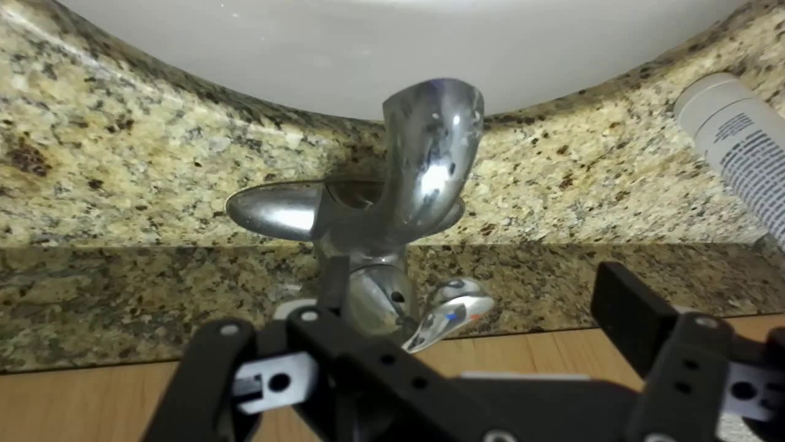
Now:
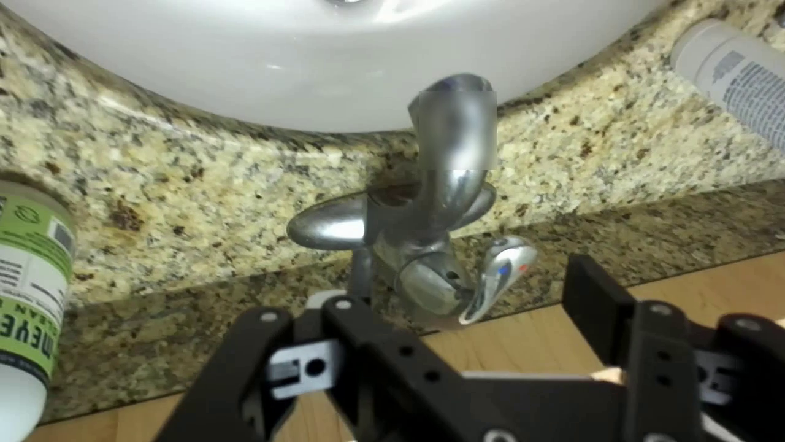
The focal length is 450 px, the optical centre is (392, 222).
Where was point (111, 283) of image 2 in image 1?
[6, 229]
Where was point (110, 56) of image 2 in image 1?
out of view
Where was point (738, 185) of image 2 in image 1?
[703, 243]
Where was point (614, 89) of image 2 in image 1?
[611, 126]
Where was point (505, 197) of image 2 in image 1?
[473, 214]
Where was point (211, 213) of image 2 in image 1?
[138, 173]
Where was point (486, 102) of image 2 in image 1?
[473, 115]
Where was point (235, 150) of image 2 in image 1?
[175, 107]
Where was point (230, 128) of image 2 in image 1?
[173, 80]
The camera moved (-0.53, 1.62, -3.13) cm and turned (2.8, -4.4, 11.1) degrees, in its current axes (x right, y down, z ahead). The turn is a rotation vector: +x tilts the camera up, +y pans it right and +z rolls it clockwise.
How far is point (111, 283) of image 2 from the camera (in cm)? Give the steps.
Same point in image 1: (6, 229)
Lens distortion: small
Without the rotation = (6, 229) rotated by (-2.8, 4.4, -11.1) degrees = (70, 317)
Shift in x = 70 − 111 = -41 px
Pixels from centre = 70 − 392 = -322 px
Depth = (focal length × move right − pixels from centre × move ahead) ÷ shift = (450 × (-0.53) − (-322) × (-3.13)) ÷ (-41) = (-238.5 − 1007.86) ÷ (-41) = -1246.36 ÷ (-41) = 30.4 cm
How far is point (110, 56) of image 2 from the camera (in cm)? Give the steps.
Same point in image 1: out of view, so can't triangulate
Depth by eye ≈ 21.8 cm
